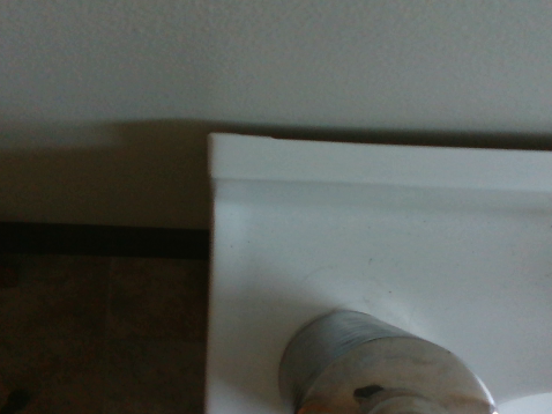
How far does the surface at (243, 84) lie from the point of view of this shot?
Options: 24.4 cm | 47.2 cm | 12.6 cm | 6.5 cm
24.4 cm
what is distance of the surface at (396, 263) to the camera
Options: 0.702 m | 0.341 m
0.341 m
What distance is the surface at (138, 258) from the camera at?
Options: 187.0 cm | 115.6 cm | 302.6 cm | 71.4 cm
115.6 cm
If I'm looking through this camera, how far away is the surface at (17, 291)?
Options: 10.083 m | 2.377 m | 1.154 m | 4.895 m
1.154 m
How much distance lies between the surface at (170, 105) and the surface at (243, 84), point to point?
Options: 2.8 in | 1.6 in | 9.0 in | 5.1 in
1.6 in
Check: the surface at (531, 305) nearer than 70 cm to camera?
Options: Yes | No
Yes
